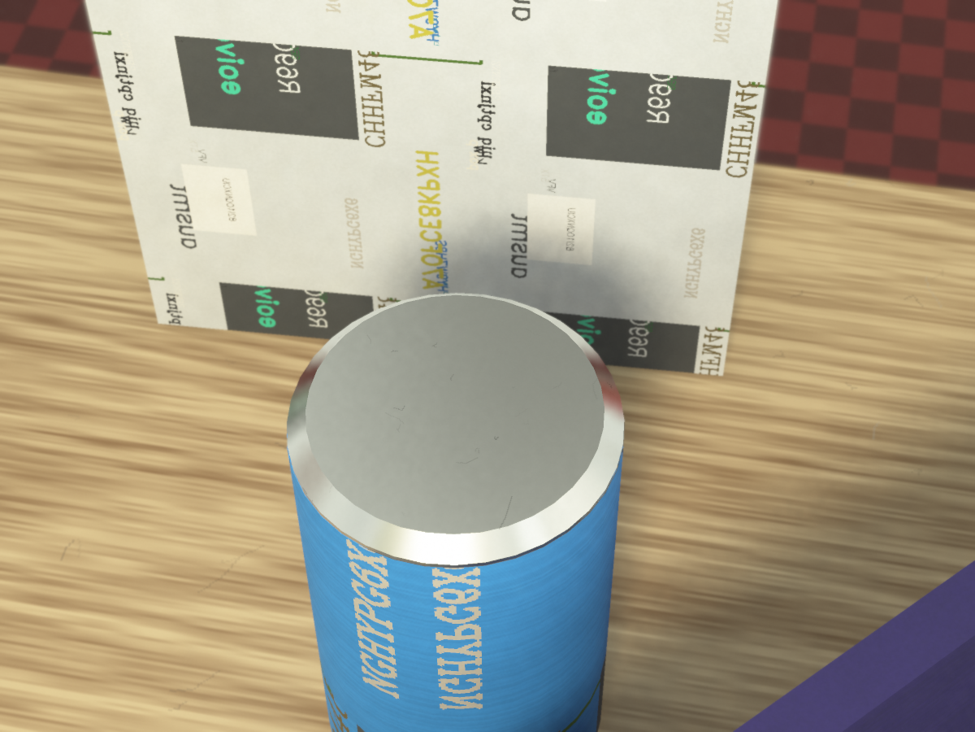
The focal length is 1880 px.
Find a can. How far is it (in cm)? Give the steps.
Location: (458, 517)
Edge pixels: (297, 512), (617, 512)
Apparent span = 617 - 297 = 320 px
Physical span: about 6.3 cm
Depth = focal length * physical span / apparent span = 1880 * 6.3 / 320 = 37.0 cm
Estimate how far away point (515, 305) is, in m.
0.38
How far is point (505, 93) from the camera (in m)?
0.45
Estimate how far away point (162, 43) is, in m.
0.45
